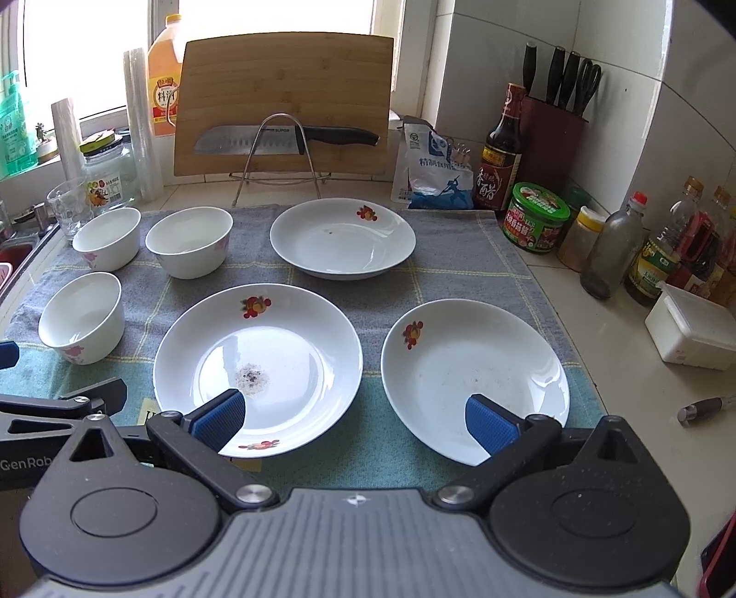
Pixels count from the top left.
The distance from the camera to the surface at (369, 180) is 61.2 cm.
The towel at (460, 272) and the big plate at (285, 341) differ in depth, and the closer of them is the big plate.
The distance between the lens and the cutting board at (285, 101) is 44.8 cm.
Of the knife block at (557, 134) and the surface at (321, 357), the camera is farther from the knife block at (557, 134).
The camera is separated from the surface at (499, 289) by 40.4 cm.
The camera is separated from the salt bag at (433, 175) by 51.0 cm.
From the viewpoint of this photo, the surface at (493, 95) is 49.1 cm away.
